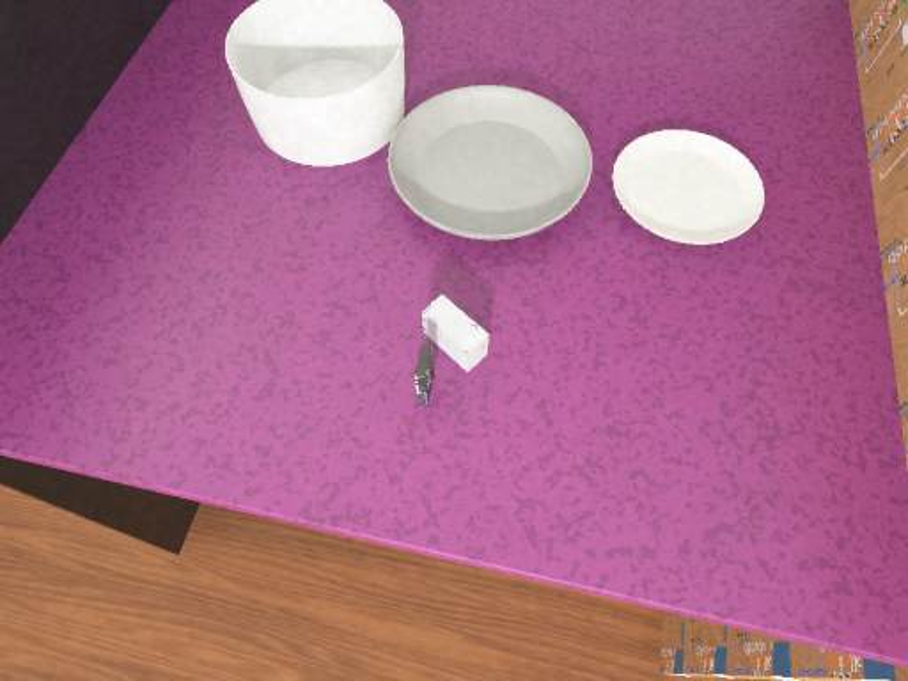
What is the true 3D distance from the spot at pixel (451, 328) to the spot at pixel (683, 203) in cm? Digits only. 37.1
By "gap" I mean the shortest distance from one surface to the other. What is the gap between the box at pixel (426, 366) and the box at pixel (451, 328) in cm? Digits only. 2.9
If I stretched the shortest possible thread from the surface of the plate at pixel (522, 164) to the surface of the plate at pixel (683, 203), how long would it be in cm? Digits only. 3.3
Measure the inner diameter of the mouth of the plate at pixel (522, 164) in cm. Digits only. 25.7
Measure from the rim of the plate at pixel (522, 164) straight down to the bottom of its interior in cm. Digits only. 3.1
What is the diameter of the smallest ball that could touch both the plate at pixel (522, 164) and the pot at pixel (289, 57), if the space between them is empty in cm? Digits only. 1.5
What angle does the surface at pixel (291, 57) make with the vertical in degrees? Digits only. 6
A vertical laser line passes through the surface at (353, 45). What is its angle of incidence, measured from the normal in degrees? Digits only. 85
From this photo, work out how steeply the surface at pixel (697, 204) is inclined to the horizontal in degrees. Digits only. 0
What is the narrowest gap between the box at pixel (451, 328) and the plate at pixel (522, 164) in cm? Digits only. 9.6
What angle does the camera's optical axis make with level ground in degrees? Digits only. 62
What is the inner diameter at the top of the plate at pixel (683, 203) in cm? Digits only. 18.9
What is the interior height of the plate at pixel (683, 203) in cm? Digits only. 1.6
